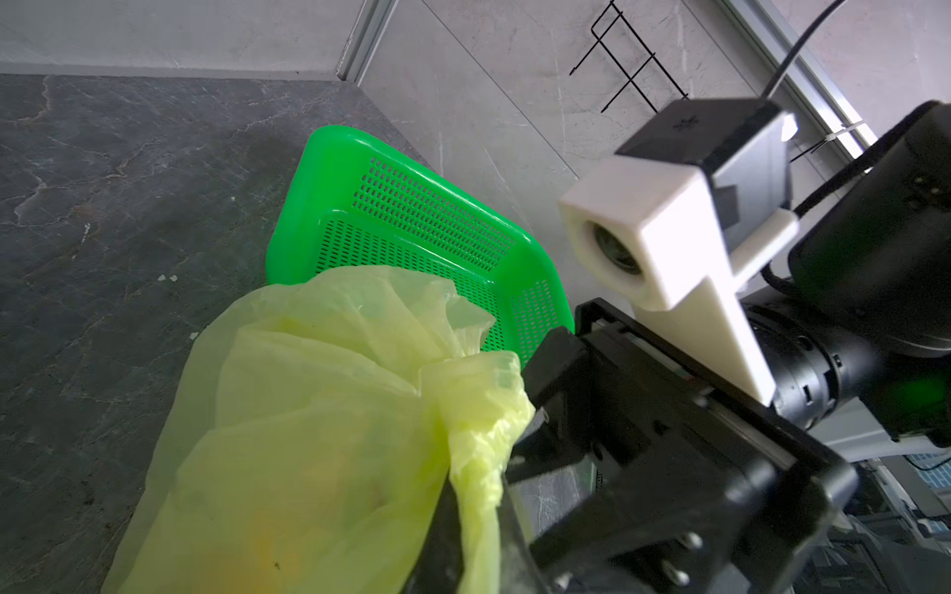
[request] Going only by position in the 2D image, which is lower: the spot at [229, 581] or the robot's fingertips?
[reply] the spot at [229, 581]
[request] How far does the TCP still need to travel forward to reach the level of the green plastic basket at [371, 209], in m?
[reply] about 0.372m
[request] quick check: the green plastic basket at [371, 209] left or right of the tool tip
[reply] left
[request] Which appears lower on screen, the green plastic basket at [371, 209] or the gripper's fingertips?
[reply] the gripper's fingertips
